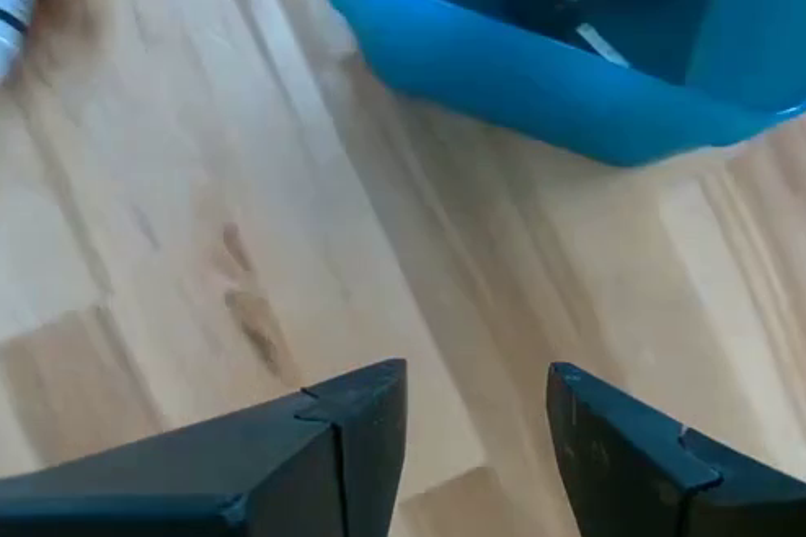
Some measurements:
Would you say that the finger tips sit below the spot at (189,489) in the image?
no
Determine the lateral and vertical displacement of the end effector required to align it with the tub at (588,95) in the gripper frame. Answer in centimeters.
2.7 right, then 5.5 up
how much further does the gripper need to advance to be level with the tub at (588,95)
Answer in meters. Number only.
0.043
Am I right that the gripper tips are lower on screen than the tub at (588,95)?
yes
